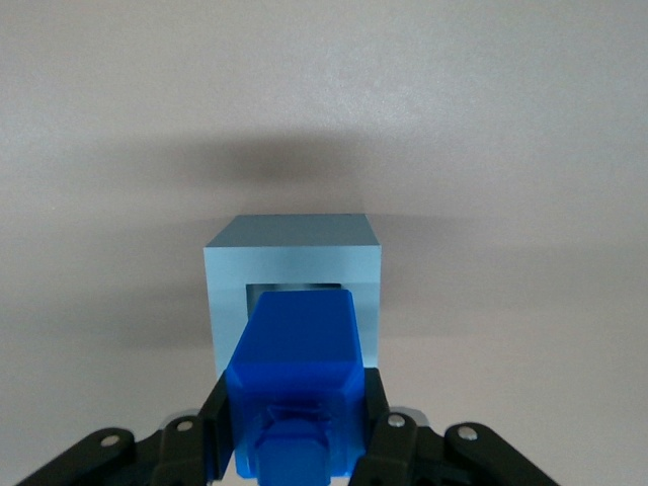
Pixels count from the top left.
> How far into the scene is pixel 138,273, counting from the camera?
approximately 28.5 cm
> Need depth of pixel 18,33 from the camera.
approximately 24.0 cm
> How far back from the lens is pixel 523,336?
approximately 30.2 cm
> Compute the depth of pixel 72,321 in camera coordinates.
approximately 29.5 cm
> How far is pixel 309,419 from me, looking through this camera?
approximately 12.4 cm
